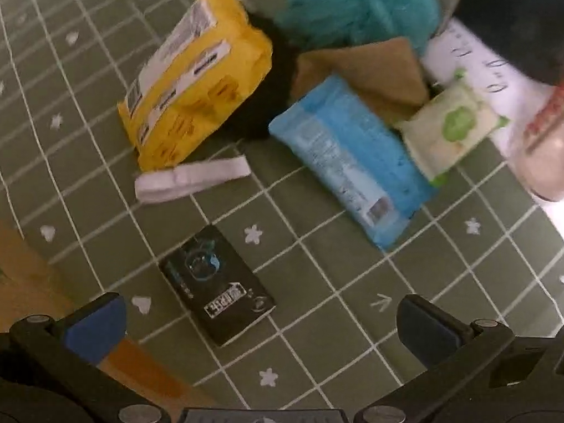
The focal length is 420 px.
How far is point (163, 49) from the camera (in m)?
0.279
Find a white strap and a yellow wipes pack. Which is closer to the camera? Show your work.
White strap: at (162, 185), depth ≈ 30.3 cm
Yellow wipes pack: at (212, 63), depth ≈ 25.1 cm
Comparison: 25.1 < 30.3
Answer: yellow wipes pack
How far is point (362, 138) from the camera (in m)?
0.300
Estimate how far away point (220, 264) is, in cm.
26.7
